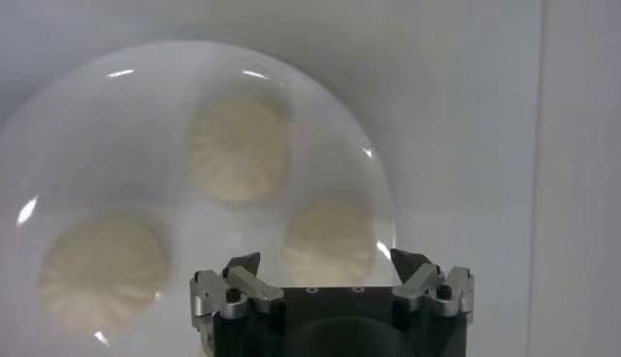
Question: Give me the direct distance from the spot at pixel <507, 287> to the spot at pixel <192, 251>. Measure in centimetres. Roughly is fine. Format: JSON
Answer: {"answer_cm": 33}

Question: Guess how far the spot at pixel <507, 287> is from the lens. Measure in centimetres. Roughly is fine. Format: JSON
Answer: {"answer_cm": 35}

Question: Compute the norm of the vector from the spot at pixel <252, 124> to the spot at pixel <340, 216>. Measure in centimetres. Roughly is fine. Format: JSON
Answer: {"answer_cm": 11}

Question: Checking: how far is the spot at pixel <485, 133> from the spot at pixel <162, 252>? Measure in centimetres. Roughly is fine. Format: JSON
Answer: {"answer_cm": 33}

